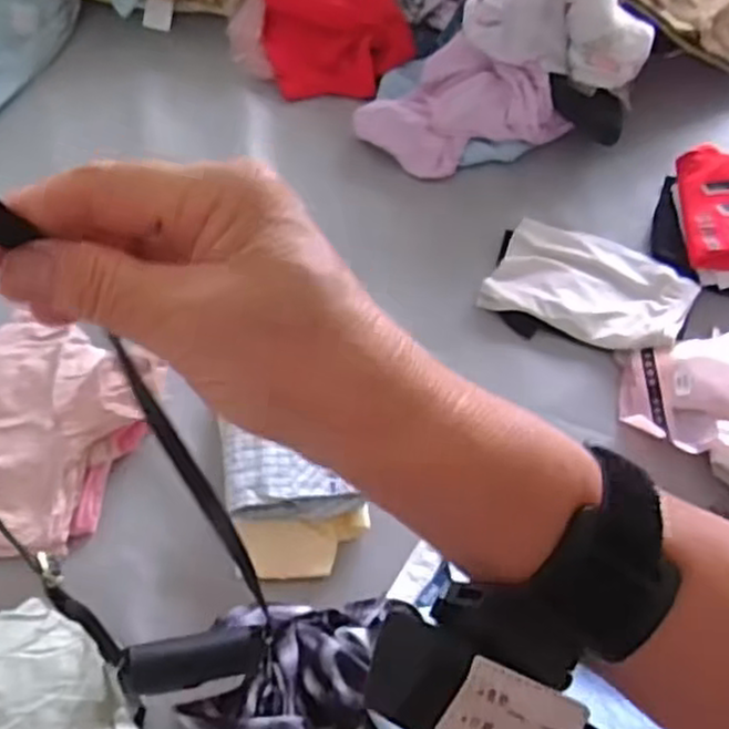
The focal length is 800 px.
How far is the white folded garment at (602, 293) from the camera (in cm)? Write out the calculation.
Opposite edges: (499, 261), (684, 324)
Actual size ≈ 26.3 cm
Size in pixels = √((684 − 499)² + (324 − 261)²) = 195 px
Distance = focal length × actual size ÷ size in pixels = 800 × 26.3 ÷ 195 = 107.9 cm
